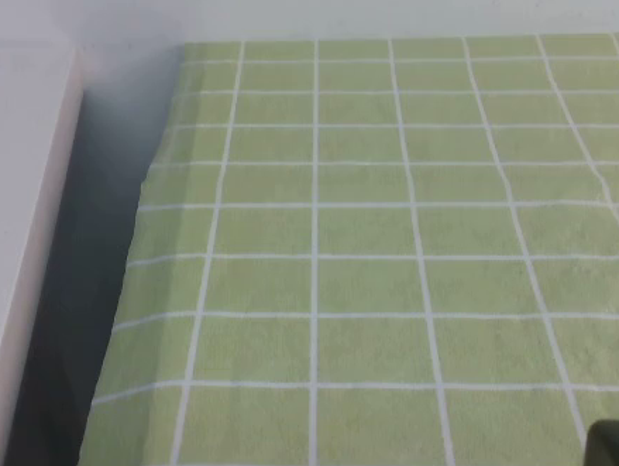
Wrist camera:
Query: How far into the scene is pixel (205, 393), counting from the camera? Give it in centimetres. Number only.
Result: 33.0
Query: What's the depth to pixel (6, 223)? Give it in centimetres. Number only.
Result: 43.2
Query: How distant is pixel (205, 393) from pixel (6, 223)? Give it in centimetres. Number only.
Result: 16.5
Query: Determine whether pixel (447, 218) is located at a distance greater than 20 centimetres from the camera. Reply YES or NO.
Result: YES
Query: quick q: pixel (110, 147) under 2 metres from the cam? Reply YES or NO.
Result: YES
